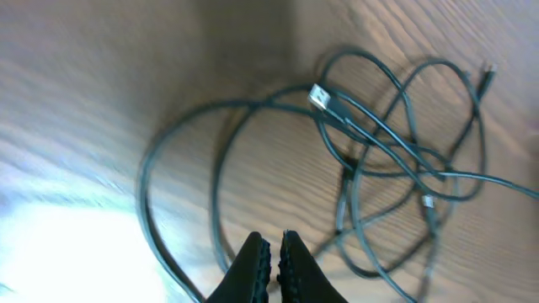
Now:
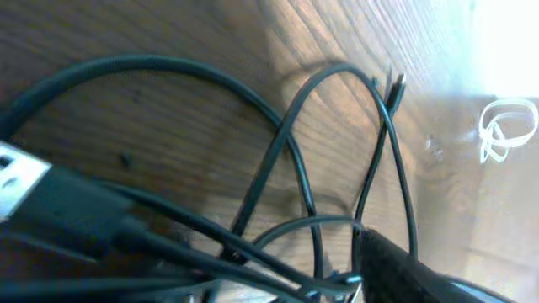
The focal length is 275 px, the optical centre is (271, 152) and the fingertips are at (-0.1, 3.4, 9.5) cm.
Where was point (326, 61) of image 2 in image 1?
[425, 58]
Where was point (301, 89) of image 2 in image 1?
[410, 74]
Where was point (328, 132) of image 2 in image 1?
[429, 103]
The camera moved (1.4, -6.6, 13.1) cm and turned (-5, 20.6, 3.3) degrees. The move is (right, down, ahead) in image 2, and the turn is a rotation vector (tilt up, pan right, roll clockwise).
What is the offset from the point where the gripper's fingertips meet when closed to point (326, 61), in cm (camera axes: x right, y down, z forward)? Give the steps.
In image 1: (425, 58)
Lens distortion: small, but the shift is too small to rely on once the turn is undone
Estimated depth ~ 14.7 cm
Right of the camera = (x - centre x) * depth / focal length = (326 - 271) * 14.7 / 275 = 2.9 cm
Down from the camera = (y - centre y) * depth / focal length = (61 - 152) * 14.7 / 275 = -4.9 cm
From the fingertips = (right, down, depth) - fingertips = (2.9, -4.9, 14.7) - (-0.1, 3.4, 9.5) = (3.0, -8.3, 5.2) cm
Would closing now pinch that exact spot? no
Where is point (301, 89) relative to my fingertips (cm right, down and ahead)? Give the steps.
In image 1: (410, 74)
Lens distortion: small
Corrected for the turn = (410, 74) rotated by (5, -20.6, -3.3) degrees = (298, 52)
Shift in y = 52 - 89 = -37 px
Pixels from centre = 52 - 152 = -100 px
Depth = (focal length * move down - pixels from centre * move ahead) / shift = (275 * (-6.6) - (-100) * 13.1) / (-37) = (-1815 - (-1310)) / (-37) = -505 / (-37) = 13.6 cm
Right of the camera = (x - centre x) * depth / focal length = (301 - 271) * 13.6 / 275 = 1.5 cm
Down from the camera = (y - centre y) * depth / focal length = (89 - 152) * 13.6 / 275 = -3.1 cm
From the fingertips = (right, down, depth) - fingertips = (1.5, -3.1, 13.6) - (-0.1, 3.4, 9.5) = (1.6, -6.5, 4.1) cm
Would closing now pinch that exact spot? no
